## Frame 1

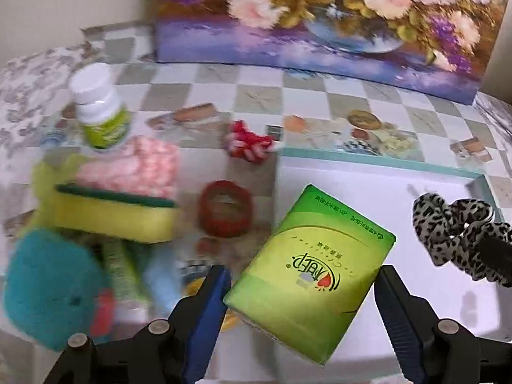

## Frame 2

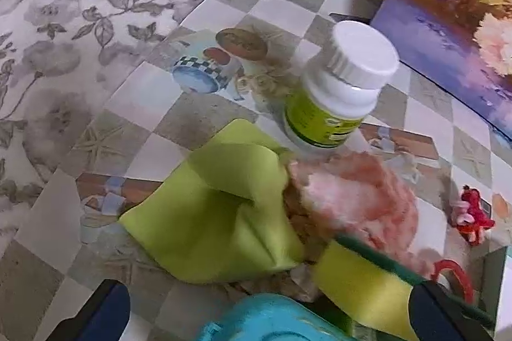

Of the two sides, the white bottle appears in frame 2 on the right.
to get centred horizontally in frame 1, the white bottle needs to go right.
